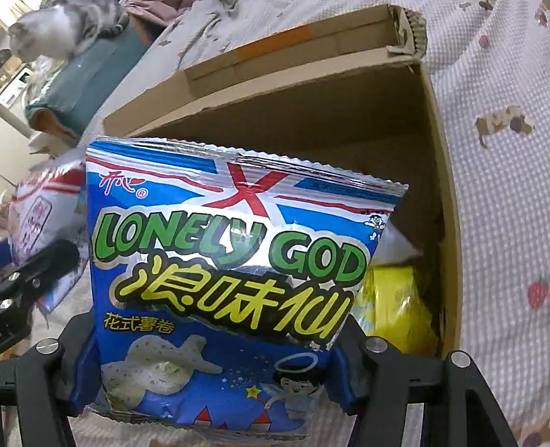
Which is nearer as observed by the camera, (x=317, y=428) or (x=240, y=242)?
(x=240, y=242)

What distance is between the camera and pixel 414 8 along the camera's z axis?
14.45 inches

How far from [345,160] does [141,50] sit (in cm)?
70.2

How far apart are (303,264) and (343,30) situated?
1.040ft

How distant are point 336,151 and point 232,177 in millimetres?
211

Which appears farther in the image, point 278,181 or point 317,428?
point 317,428

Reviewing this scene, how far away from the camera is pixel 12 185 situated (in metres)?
1.80

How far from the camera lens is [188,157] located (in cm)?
7.7

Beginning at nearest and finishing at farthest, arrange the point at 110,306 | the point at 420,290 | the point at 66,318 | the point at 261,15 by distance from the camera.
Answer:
1. the point at 110,306
2. the point at 420,290
3. the point at 66,318
4. the point at 261,15

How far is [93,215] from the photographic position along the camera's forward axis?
0.07m

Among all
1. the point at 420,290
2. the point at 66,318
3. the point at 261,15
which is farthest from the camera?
the point at 261,15

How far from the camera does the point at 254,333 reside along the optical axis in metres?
0.08

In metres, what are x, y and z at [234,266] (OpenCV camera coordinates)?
(-0.010, 0.011, 0.077)

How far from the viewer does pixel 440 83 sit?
0.30 m

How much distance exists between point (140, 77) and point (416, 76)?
55.6 centimetres

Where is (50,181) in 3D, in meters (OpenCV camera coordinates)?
(-0.125, -0.022, 0.140)

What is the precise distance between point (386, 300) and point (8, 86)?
3.03 m

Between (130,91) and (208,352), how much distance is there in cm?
57.8

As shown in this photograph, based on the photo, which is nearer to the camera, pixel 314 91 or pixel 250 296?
pixel 250 296

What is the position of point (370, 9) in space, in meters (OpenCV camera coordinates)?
(0.117, -0.225, 0.269)

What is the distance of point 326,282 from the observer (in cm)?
8.1

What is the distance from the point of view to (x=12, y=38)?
0.35 meters

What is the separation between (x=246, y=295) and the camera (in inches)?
3.06
